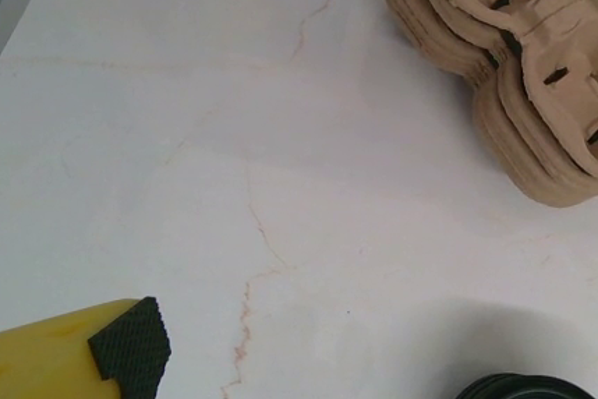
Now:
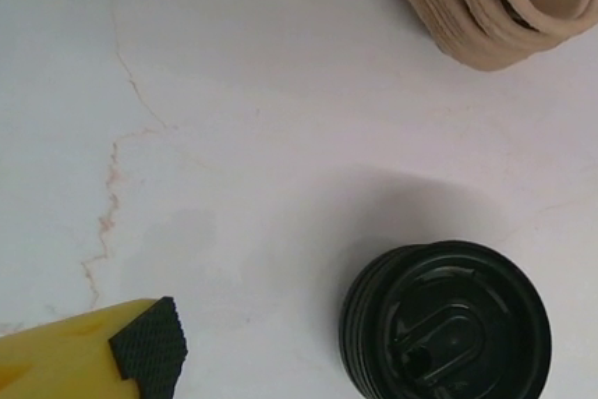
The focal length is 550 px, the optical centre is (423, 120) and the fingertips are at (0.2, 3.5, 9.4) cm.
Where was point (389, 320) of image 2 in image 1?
out of view
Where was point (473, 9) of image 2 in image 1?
[542, 160]
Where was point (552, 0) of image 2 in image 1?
out of view
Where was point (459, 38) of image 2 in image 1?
[532, 182]
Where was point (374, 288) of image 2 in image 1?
out of view
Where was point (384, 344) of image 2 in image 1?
out of view
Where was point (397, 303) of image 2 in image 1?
out of view
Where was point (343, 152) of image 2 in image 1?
[436, 285]
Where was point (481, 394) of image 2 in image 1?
out of view
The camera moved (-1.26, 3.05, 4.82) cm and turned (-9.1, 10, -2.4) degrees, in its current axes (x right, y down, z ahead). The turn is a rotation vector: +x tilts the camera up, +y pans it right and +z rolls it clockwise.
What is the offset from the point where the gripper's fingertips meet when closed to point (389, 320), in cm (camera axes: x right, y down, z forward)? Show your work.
Match in image 1: out of view, so can't triangulate
Depth ~ 26.4 cm
Right of the camera = (x - centre x) * depth / focal length = (389 - 423) * 26.4 / 550 = -1.6 cm
Down from the camera = (y - centre y) * depth / focal length = (320 - 120) * 26.4 / 550 = 9.6 cm
From the fingertips = (right, down, depth) - fingertips = (-1.6, 9.6, 26.4) - (0.2, 3.5, 9.4) = (-1.8, 6.1, 17.0) cm
Would closing now pinch that exact spot? no
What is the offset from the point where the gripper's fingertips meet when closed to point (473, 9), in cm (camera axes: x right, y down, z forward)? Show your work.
Match in image 1: (542, 160)
Lens distortion: small
With the camera's turn undone = (542, 160) rotated by (9.1, -10, 2.4) degrees = (444, 75)
Shift in y = 75 - 9 = 66 px
Pixels from centre = 75 - 120 = -45 px
Depth = (focal length * move down - pixels from centre * move ahead) / shift = (550 * 3.05 - (-45) * 4.82) / 66 = (1677.5 - (-216.9)) / 66 = 1894.4 / 66 = 28.7 cm
Right of the camera = (x - centre x) * depth / focal length = (473 - 423) * 28.7 / 550 = 2.6 cm
Down from the camera = (y - centre y) * depth / focal length = (9 - 120) * 28.7 / 550 = -5.8 cm
From the fingertips = (right, down, depth) - fingertips = (2.6, -5.8, 28.7) - (0.2, 3.5, 9.4) = (2.4, -9.3, 19.3) cm
Would closing now pinch that exact spot? no
